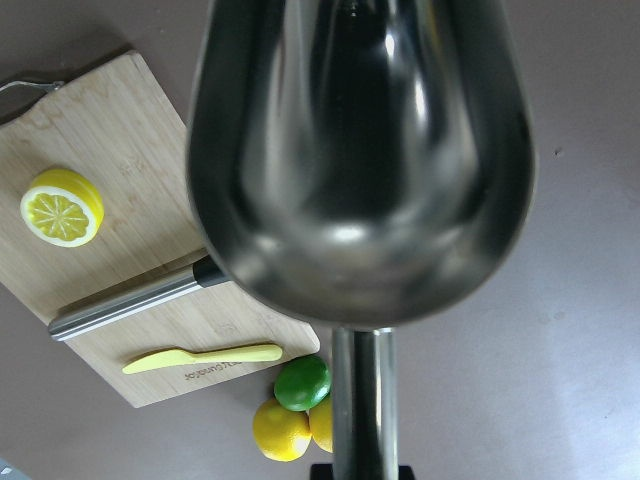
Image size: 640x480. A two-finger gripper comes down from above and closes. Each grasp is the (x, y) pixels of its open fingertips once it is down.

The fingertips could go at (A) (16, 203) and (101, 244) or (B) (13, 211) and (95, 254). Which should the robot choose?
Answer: A

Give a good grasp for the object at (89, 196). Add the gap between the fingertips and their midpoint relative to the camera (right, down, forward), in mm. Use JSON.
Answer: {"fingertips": [[21, 172], [109, 237]], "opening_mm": 83, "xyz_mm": [-211, -27, 383]}

